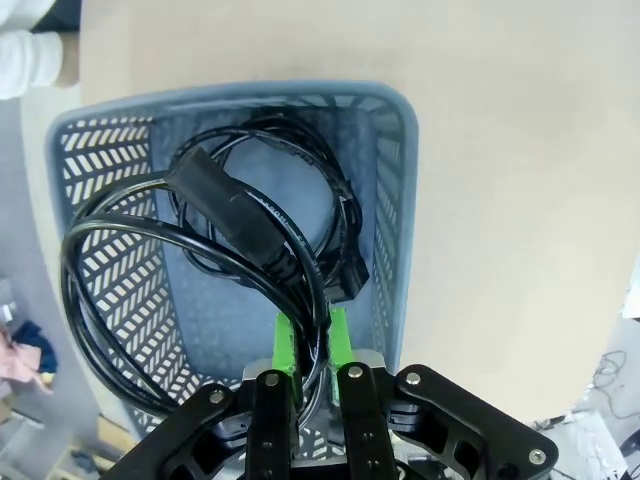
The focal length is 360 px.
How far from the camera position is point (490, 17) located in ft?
0.769

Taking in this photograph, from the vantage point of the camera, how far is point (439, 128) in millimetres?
276

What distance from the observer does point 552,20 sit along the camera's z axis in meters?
0.225

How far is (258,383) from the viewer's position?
4.02 inches

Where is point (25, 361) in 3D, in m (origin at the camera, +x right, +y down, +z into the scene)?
(-1.792, 0.708, 1.589)

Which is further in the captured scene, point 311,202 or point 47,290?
point 47,290

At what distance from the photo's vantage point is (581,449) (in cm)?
127.3

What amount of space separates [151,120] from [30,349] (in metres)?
2.180

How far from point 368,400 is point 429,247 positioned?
241mm

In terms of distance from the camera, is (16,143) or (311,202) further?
(16,143)

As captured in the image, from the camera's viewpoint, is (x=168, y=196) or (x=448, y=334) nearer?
(x=168, y=196)

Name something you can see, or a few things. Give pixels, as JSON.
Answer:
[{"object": "coiled cable", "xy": [235, 215]}]

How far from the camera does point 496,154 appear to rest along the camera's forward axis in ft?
0.912

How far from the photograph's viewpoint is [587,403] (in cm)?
144.2

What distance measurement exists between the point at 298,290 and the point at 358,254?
176mm

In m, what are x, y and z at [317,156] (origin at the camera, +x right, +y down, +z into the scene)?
(-0.003, -0.068, 0.274)

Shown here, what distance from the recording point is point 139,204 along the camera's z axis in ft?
0.955

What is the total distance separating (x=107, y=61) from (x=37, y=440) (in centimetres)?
369.4
